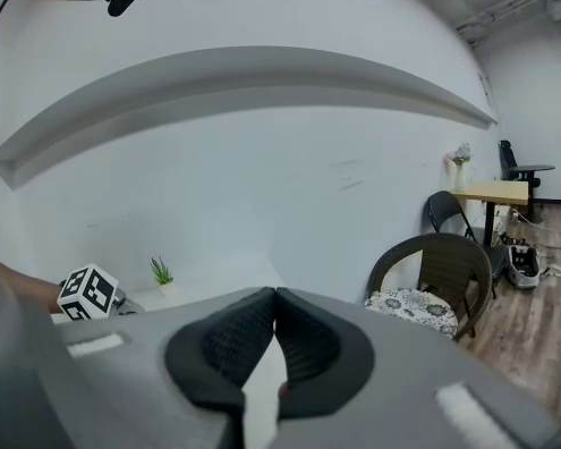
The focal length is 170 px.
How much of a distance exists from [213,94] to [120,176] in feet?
1.500

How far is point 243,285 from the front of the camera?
1.667ft

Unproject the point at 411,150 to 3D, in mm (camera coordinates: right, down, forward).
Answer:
(803, -426, 830)

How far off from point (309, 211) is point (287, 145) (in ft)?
0.911

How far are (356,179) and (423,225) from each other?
2.202 feet

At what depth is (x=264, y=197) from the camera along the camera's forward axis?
62.6 centimetres

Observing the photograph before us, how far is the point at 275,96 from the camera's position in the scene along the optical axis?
567 mm

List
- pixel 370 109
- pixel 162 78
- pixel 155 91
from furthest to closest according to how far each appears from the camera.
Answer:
1. pixel 370 109
2. pixel 155 91
3. pixel 162 78

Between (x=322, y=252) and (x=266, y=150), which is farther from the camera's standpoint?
(x=322, y=252)

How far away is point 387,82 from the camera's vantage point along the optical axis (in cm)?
67.3

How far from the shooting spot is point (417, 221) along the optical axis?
926 mm

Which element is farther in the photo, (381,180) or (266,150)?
(381,180)

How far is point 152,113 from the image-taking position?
0.449 metres

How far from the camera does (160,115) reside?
0.459m

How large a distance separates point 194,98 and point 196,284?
0.669 m

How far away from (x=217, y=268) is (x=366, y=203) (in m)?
0.719

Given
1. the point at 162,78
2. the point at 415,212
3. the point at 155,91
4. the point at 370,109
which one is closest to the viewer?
the point at 162,78

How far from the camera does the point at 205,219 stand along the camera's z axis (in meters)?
0.578

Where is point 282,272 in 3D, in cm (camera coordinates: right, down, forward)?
(1.0, 19.9, 70.1)

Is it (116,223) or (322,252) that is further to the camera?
(322,252)

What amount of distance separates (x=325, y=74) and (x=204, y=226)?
32.83 inches

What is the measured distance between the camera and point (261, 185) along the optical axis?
24.20 inches

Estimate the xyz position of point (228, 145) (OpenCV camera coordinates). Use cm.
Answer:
(-18.7, -27.9, 55.4)
